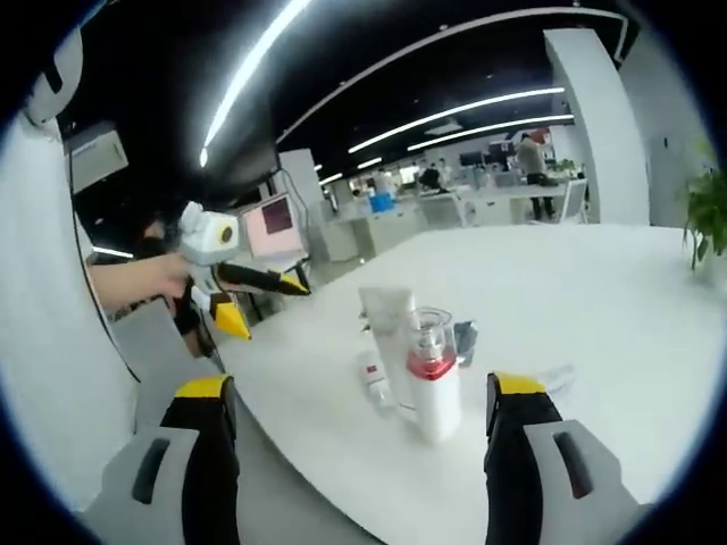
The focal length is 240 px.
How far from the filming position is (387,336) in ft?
0.742

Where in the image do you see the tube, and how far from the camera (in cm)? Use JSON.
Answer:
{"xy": [390, 329], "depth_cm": 22.2}

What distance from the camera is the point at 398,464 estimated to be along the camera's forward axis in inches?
8.05

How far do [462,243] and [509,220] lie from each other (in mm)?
1581

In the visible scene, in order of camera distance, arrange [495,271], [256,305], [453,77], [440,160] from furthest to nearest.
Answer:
[440,160] → [453,77] → [256,305] → [495,271]

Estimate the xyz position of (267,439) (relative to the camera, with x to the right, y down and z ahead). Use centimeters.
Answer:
(-13.9, 25.1, 27.7)

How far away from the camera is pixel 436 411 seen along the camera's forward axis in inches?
7.52

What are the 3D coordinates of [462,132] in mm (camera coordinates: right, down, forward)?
(2658, -3650, 5043)

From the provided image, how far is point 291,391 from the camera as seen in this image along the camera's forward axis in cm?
38.1

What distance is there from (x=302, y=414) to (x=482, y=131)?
678.6 centimetres

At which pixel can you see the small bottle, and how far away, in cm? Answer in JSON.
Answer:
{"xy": [374, 382], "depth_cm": 32.0}

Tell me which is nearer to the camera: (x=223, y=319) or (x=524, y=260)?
(x=223, y=319)

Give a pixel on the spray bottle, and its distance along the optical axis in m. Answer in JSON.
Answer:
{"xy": [431, 375], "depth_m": 0.180}

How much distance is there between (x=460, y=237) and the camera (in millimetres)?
1008

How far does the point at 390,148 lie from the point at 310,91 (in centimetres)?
325.0

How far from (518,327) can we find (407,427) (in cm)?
26.4

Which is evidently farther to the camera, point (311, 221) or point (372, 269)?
point (311, 221)

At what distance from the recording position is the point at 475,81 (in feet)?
9.311

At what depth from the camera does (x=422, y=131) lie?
209.71 inches

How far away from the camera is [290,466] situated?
0.228 meters
